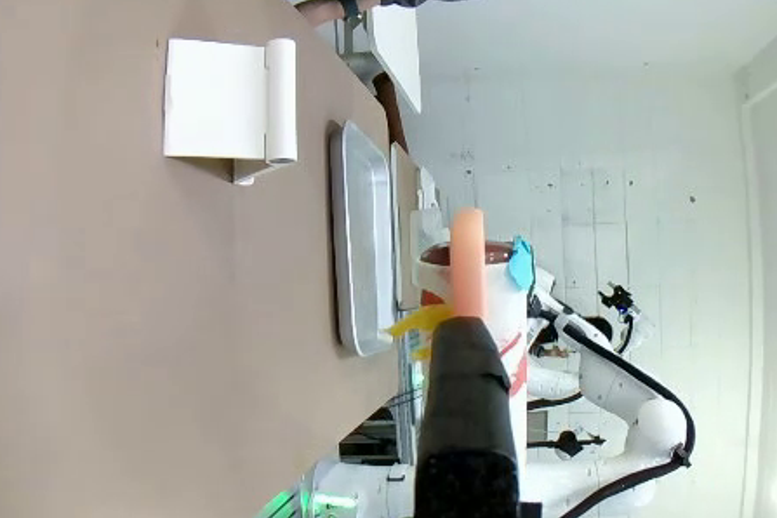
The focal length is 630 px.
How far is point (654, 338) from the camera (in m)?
3.609
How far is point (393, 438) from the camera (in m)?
2.317
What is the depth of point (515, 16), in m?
3.052
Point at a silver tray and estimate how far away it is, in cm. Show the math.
Pixel: (374, 291)
Opposite edges: (359, 129), (368, 353)
Span in the image = sqrt((368 - 359)**2 + (353 - 129)**2) = 224 px
Physical span ~ 36.7 cm
Distance = focal length * physical span / span in the image = 630 * 36.7 / 224 = 103.2 cm
